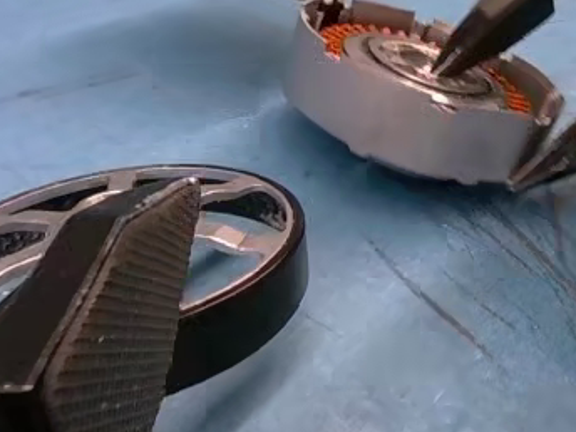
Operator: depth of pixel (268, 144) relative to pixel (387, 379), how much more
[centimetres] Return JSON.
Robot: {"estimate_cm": 7}
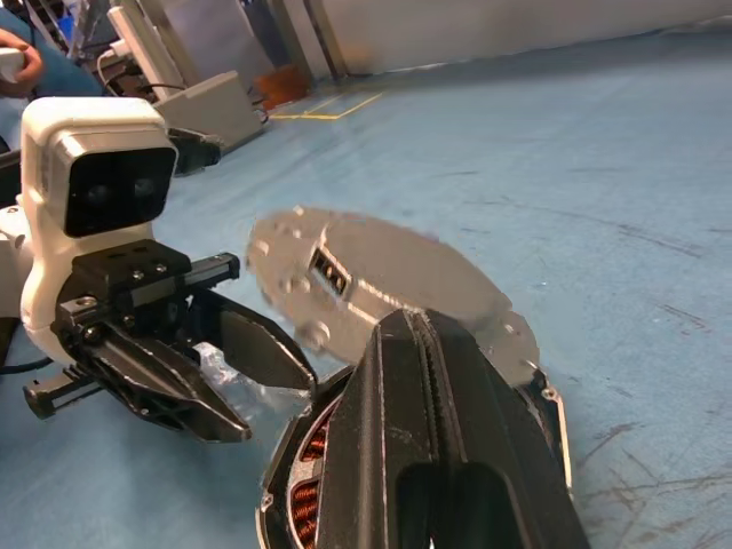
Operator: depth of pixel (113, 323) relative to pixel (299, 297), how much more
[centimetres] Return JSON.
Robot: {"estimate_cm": 6}
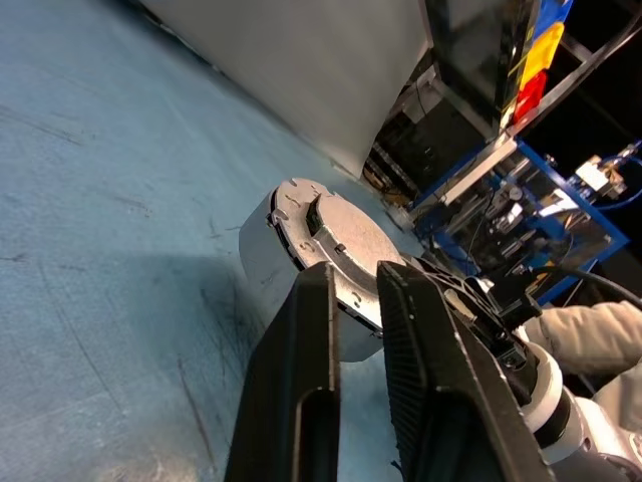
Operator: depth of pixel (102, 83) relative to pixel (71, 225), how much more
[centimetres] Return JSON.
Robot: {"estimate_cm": 13}
